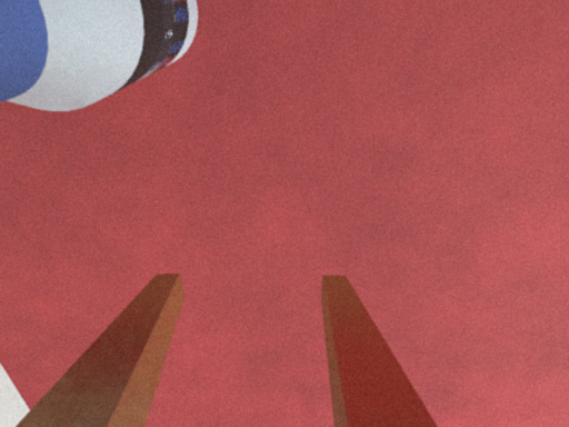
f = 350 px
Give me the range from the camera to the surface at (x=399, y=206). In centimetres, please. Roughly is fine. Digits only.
18

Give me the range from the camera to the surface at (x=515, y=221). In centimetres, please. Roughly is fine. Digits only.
19

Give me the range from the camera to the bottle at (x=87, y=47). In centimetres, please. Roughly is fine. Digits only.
7

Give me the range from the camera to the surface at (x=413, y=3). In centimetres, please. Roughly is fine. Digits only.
14

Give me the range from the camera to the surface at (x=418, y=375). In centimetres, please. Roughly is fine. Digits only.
26

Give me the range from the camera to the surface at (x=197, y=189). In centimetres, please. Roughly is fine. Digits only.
18

